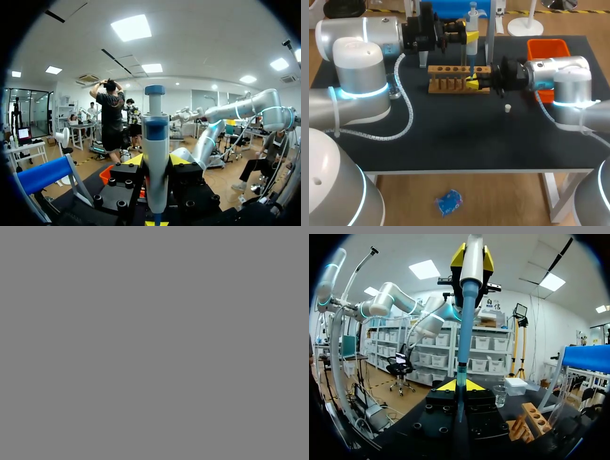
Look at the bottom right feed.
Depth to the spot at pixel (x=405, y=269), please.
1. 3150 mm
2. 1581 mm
2. 1581 mm
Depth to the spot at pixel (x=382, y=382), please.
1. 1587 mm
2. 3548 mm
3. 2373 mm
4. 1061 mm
1. 1587 mm
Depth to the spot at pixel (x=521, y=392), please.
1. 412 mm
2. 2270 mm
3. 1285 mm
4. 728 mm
1. 412 mm
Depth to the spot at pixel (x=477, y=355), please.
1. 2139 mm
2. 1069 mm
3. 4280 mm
1. 2139 mm
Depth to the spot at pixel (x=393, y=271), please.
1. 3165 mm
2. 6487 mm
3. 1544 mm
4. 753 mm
3. 1544 mm
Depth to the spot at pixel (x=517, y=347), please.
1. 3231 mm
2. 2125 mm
2. 2125 mm
